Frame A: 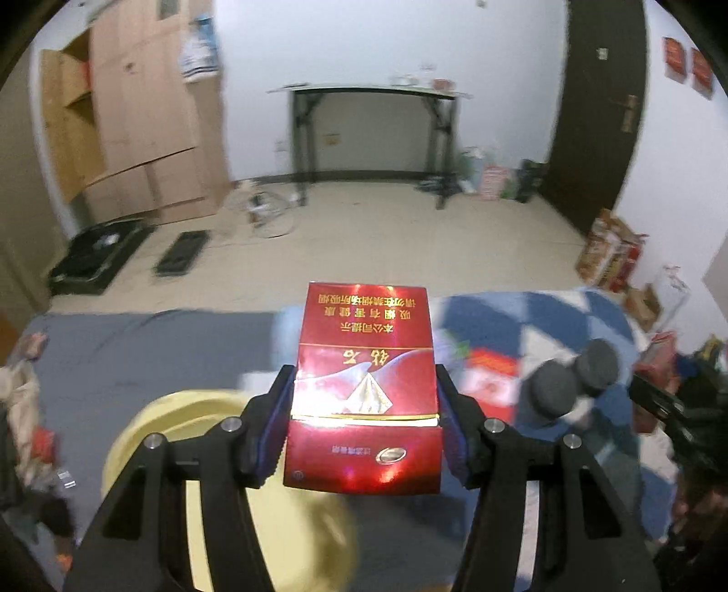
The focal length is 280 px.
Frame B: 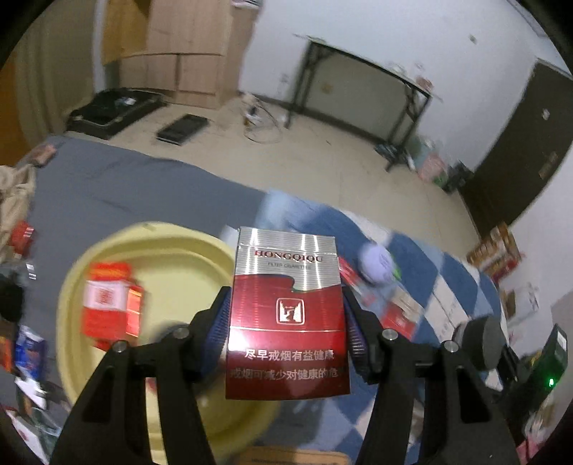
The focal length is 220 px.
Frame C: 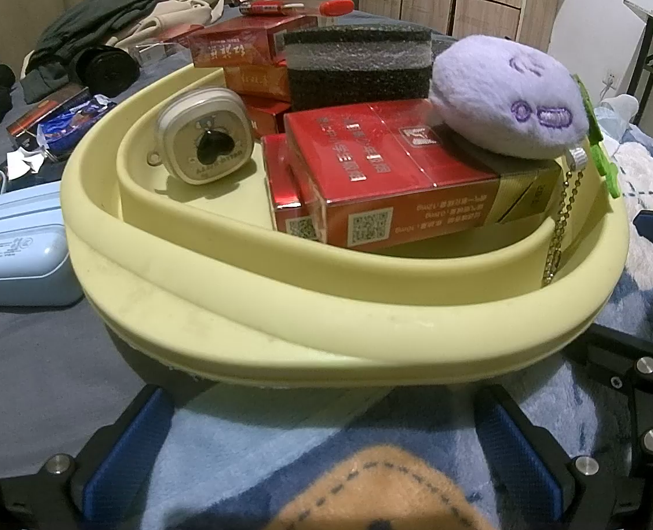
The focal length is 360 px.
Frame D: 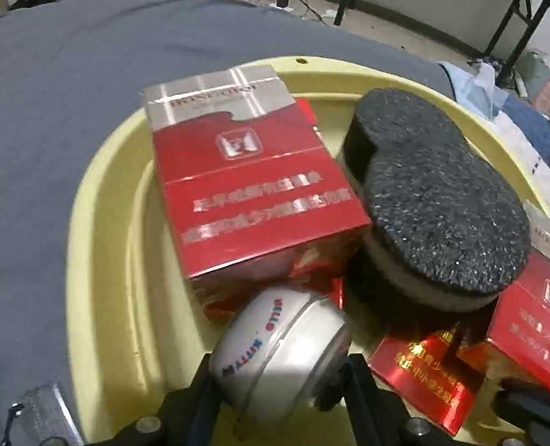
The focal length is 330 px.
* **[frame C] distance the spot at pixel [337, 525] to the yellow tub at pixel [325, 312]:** 5.6 centimeters
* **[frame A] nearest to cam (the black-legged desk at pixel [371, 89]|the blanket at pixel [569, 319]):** the blanket
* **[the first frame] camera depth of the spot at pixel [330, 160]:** 180.9 centimeters
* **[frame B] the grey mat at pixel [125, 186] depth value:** 29.7 centimeters
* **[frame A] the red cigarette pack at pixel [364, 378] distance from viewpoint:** 10.5 centimeters
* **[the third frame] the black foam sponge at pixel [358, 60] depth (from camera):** 11.2 centimeters
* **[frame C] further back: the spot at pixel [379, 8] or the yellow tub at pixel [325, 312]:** the spot at pixel [379, 8]
